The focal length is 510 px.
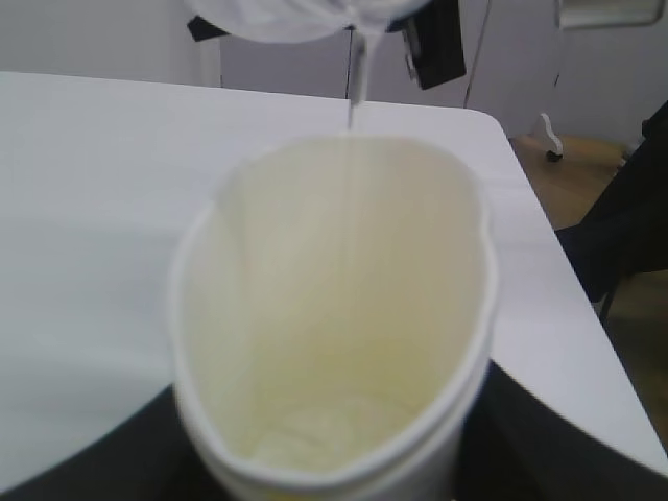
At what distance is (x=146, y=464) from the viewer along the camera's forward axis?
66 mm

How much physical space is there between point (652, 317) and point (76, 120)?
4.091 feet

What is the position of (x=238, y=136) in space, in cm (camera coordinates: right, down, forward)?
(-7.6, -7.8, 41.0)

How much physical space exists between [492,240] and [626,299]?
3.718 feet

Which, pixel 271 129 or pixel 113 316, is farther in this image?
pixel 271 129

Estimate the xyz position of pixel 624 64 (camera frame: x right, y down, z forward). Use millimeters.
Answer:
(914, -532, 1630)

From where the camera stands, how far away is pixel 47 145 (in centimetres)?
37.6

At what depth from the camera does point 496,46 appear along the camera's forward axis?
1486 millimetres

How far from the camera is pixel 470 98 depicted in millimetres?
1575

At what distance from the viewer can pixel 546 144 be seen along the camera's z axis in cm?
173.2

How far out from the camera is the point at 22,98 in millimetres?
437

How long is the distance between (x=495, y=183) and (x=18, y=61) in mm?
635

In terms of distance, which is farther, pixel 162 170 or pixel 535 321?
pixel 162 170

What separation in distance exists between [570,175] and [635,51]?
42.6 cm

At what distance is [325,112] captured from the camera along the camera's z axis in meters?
0.46

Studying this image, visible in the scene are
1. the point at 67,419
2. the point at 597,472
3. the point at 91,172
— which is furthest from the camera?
the point at 91,172

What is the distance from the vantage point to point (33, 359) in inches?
8.95
